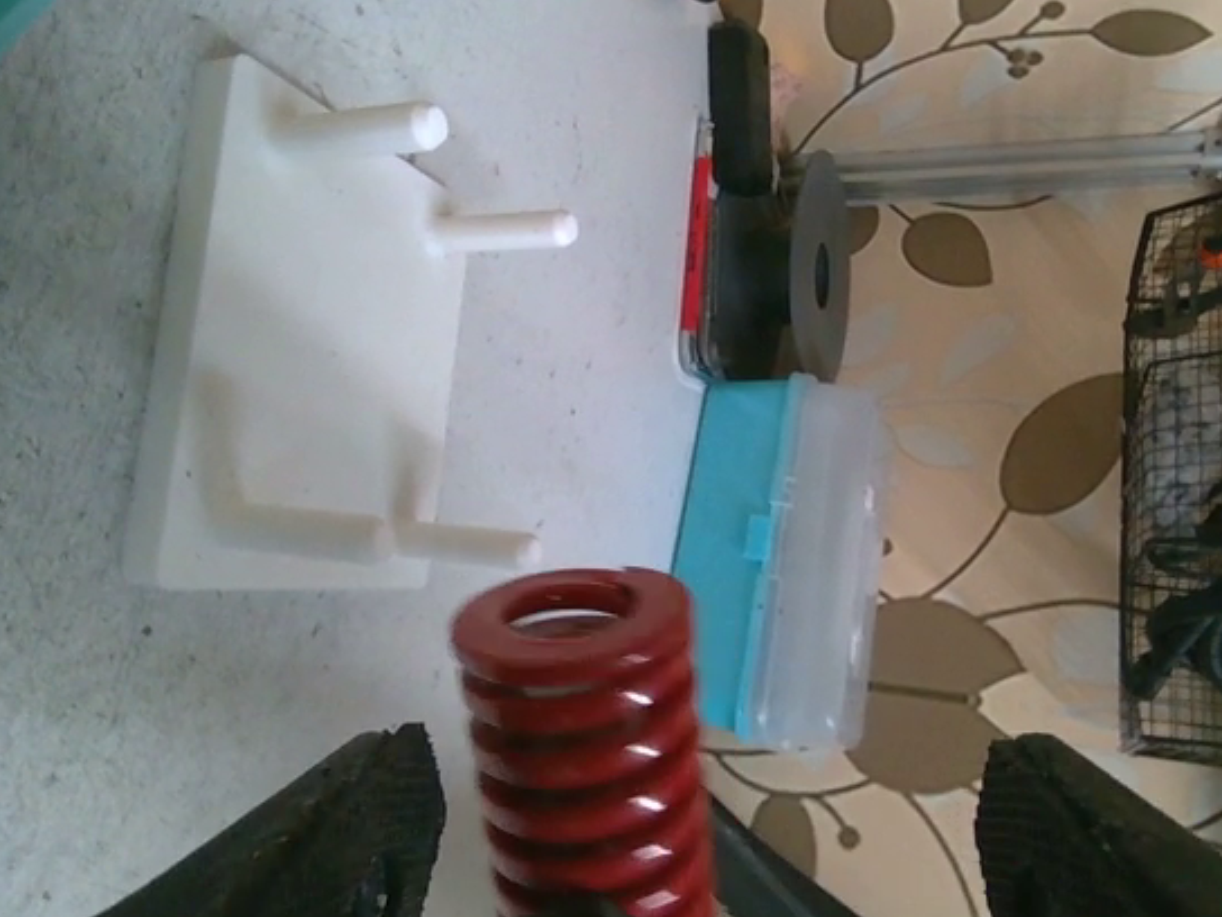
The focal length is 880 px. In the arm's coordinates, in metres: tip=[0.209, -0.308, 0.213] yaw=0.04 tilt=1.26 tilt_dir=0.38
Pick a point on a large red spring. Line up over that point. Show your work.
Large red spring: at (576, 661)
Where the gripper would land: (572, 760)
Gap right in the picture ~ 0.001 m
Gap up in the picture ~ 0.011 m
Picture right, in the arm's axes = (cos(yaw), sin(yaw)) = (cos(0.04), sin(0.04)) = (0.999, 0.040)
Picture up, in the arm's axes = (-sin(yaw), cos(yaw)) = (-0.040, 0.999)
Move = gap right * picture right + gap up * picture up = 0.001 * (0.999, 0.040) + 0.011 * (-0.040, 0.999) = (0.001, 0.011) m
Goal = tip + move = (0.209, -0.308) + (0.001, 0.011) = (0.210, -0.297) m
Length of the move = sqrt(0.001**2 + 0.011**2) = 0.011 m
Lined up before moving (within 0.02 m)? 0.011 < 0.02, so yes
